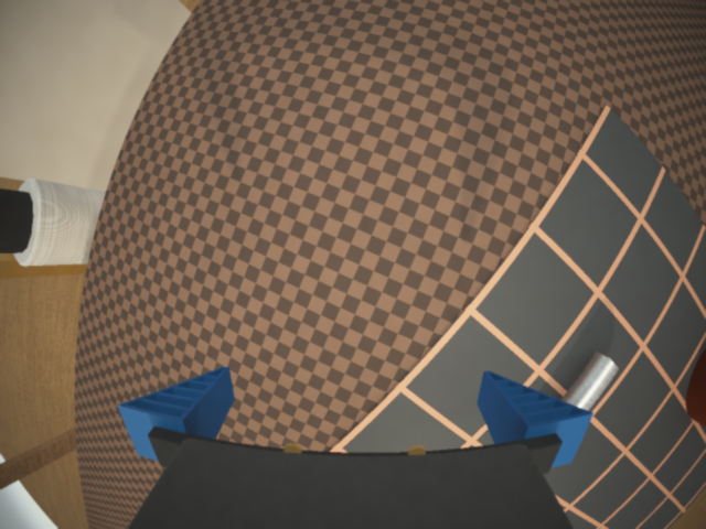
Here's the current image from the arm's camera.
Give the 3D distance separating the battery at (591, 381) and point (382, 201).
A) 6.1 inches B) 2.9 inches
A) 6.1 inches
Please estimate how far point (548, 150) lies from point (329, 413).
A) 28.1 inches B) 14.8 inches C) 7.9 inches D) 53.0 inches
C) 7.9 inches
What's the z-distance of point (548, 150) from the camera?
A) 6.0 inches B) 3.5 inches
A) 6.0 inches
Estimate depth: the battery at (591, 381).
A) 9.6 inches B) 5.4 inches
B) 5.4 inches
How much farther off is point (29, 96) than point (183, 83)?
A) 14.3 inches B) 6.7 inches
A) 14.3 inches
Point (382, 201) is how far from the camera?
A) 6.7 inches B) 20.9 inches C) 11.8 inches D) 3.8 inches
A) 6.7 inches
which of point (135, 453) and point (329, 413) does the camera see from farther away
A) point (329, 413) B) point (135, 453)
B) point (135, 453)
What depth does the camera see point (670, 257) at?
A) 8.6 inches B) 5.5 inches C) 13.6 inches D) 3.5 inches
B) 5.5 inches
